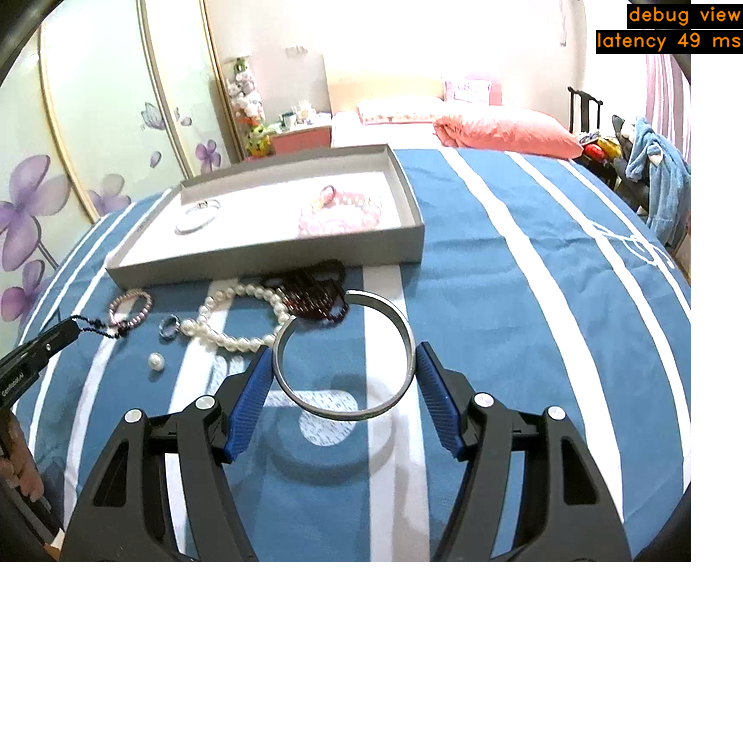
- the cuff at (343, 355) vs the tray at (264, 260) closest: the cuff
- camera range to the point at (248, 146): 186.3 cm
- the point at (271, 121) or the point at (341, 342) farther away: the point at (271, 121)
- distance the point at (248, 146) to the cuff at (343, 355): 219.3 cm
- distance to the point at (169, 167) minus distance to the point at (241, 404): 110.2 cm
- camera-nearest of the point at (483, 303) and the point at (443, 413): the point at (443, 413)
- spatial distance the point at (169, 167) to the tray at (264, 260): 150.3 cm
